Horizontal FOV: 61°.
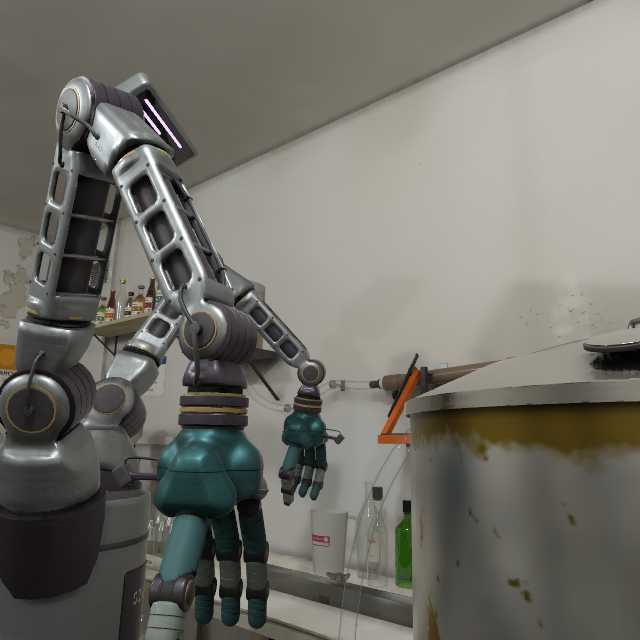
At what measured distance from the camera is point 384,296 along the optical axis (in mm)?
2020

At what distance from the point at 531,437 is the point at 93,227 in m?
0.754

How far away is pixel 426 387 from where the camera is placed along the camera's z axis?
5.573 ft

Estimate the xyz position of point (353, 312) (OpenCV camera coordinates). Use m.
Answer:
(0.130, -0.029, 2.105)

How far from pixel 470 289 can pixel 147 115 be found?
1.123 m

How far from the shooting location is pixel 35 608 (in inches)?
35.61

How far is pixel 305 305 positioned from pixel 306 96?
85.0 centimetres

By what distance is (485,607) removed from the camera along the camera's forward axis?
1.377 ft

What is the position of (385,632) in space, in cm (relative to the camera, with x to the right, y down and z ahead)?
(15.5, 74.0, 128.3)

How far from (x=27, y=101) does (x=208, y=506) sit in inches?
91.01

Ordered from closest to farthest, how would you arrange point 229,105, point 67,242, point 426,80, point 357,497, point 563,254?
point 67,242, point 563,254, point 357,497, point 426,80, point 229,105

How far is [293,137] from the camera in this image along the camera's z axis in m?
2.498

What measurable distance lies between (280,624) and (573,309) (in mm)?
1170

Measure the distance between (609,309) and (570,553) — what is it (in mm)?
1315

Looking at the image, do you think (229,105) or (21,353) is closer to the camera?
(21,353)

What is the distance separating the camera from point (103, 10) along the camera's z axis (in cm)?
177.4

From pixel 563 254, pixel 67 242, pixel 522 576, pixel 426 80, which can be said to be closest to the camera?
pixel 522 576

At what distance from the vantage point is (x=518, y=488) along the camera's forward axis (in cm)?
40.7

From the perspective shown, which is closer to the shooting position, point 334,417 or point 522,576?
point 522,576

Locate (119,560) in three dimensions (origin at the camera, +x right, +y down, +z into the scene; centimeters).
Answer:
(-37.1, 44.5, 100.2)

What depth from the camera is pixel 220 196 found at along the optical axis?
283.0 centimetres

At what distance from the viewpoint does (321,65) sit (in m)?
2.013

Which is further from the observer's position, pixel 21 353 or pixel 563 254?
pixel 563 254
